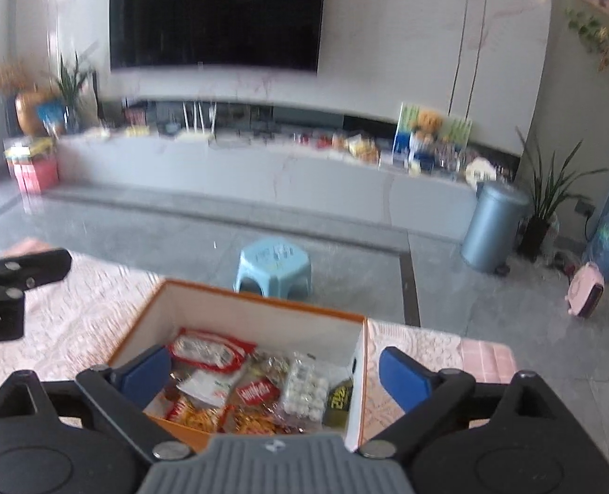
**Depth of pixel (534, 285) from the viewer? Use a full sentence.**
Along the camera's viewing axis, pixel (534, 285) is 1.48 meters out.

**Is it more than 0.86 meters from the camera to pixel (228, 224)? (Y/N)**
Y

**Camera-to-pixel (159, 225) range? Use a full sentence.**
From the viewpoint of this photo, pixel (159, 225) is 1.56 meters away.

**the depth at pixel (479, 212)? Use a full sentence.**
The z-distance from the camera to pixel (479, 212) is 1.47 meters.

